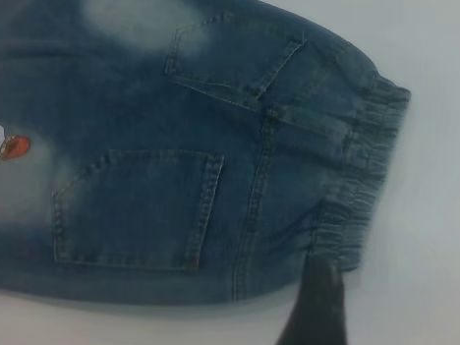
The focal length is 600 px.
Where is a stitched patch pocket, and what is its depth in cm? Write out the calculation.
Location: (135, 211)
Edge pixels: (54, 202), (210, 212)
Size in the image = √((210 - 54)² + (212 - 202)²) = 156 px
Real size ≈ 12.8 cm
Depth = focal length · real size / size in the image = 600 · 12.8 / 156 = 49.2 cm
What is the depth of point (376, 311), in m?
0.470
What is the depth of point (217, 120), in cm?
54.5
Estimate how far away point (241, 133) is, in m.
0.538
